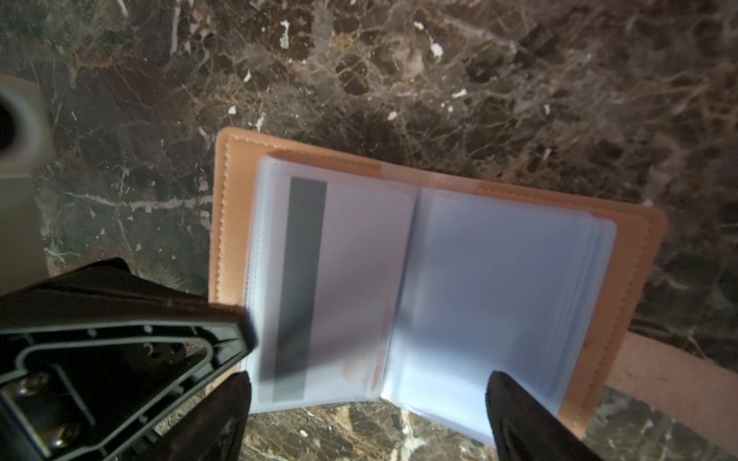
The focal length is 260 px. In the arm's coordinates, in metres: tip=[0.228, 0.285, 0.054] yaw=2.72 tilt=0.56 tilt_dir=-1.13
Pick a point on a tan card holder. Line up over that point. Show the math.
Tan card holder: pixel (235, 239)
Going straight down, the gripper lands at: (383, 357)
Error right in the image: about -0.049 m
Error up in the image: about 0.049 m
Image right, in the arm's axes = (cos(yaw), sin(yaw)) = (cos(2.72), sin(2.72)) = (-0.912, 0.409)
Image up, in the arm's axes = (-sin(yaw), cos(yaw)) = (-0.409, -0.912)
Move = error right * image right + error up * image up = -0.049 * (-0.912, 0.409) + 0.049 * (-0.409, -0.912) = (0.025, -0.065) m
Goal = tip + move = (0.228, 0.285) + (0.025, -0.065) = (0.253, 0.220) m
Length of the move = sqrt(0.025^2 + (-0.065)^2) = 0.070 m
Lined up before moving (within 0.02 m)? 0.070 >= 0.02, so no
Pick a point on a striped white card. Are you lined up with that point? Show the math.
Striped white card: pixel (351, 279)
Going straight down, the gripper lands at: (383, 357)
Error right in the image: about -0.009 m
Error up in the image: about 0.034 m
Image right, in the arm's axes = (cos(yaw), sin(yaw)) = (cos(2.72), sin(2.72)) = (-0.912, 0.409)
Image up, in the arm's axes = (-sin(yaw), cos(yaw)) = (-0.409, -0.912)
Move = error right * image right + error up * image up = -0.009 * (-0.912, 0.409) + 0.034 * (-0.409, -0.912) = (-0.006, -0.035) m
Goal = tip + move = (0.228, 0.285) + (-0.006, -0.035) = (0.222, 0.250) m
Length of the move = sqrt((-0.006)^2 + (-0.035)^2) = 0.036 m
Lined up (within 0.02 m)? 0.036 >= 0.02, so no
